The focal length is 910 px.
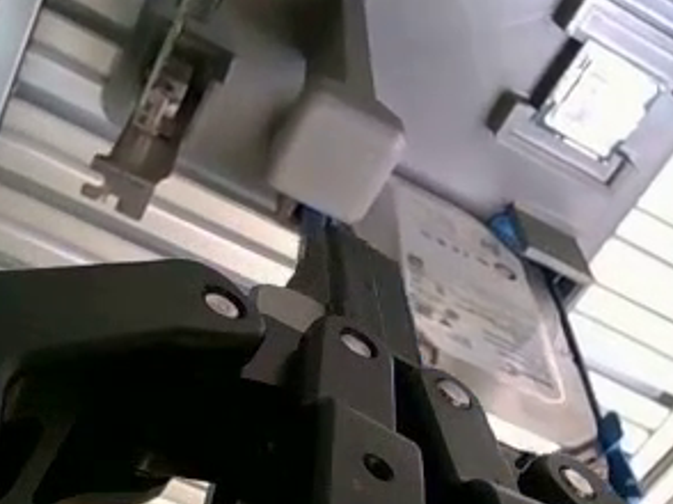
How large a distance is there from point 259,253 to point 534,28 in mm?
149

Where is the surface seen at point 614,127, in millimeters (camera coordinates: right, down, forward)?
(109, -48, 360)

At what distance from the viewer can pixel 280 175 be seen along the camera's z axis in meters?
0.23

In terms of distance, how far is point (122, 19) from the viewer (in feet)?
1.17

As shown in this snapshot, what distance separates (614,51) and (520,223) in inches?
2.94

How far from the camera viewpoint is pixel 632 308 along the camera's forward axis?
420 millimetres

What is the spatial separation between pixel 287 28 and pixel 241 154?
0.06 m

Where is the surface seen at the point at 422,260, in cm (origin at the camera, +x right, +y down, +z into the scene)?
(3.0, 0.3, 32.3)

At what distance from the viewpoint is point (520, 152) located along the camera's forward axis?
14.49 inches

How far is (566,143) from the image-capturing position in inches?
14.42

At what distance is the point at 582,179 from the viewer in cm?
37.9

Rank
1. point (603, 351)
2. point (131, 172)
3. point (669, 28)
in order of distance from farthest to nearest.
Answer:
point (603, 351), point (669, 28), point (131, 172)

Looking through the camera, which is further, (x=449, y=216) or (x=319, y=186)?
(x=449, y=216)

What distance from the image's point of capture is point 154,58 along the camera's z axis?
30.7 centimetres

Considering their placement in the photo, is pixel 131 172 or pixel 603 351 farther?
pixel 603 351

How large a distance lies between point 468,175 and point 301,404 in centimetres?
28.8

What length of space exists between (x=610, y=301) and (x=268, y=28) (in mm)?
197

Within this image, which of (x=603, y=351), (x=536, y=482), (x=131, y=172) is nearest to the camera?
(x=536, y=482)

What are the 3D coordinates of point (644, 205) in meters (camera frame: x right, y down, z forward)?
(0.132, -0.020, 0.395)

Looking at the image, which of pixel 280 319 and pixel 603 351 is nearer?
pixel 280 319

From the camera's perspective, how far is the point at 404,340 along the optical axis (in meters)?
0.14

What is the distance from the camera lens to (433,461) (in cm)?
10.9

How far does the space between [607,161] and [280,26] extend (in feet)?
0.46
